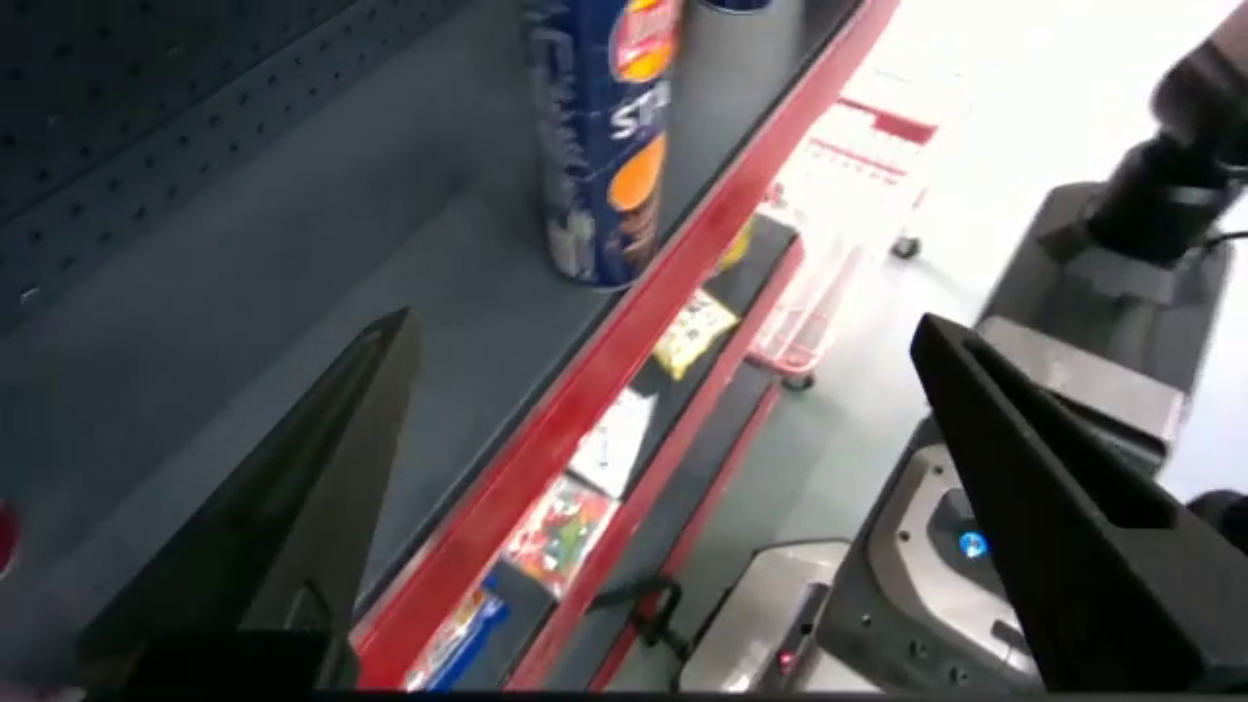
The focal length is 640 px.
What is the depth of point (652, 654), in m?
1.136
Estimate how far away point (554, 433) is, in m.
0.360
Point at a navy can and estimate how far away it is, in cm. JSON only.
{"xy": [599, 39], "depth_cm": 26.3}
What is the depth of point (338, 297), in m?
0.394
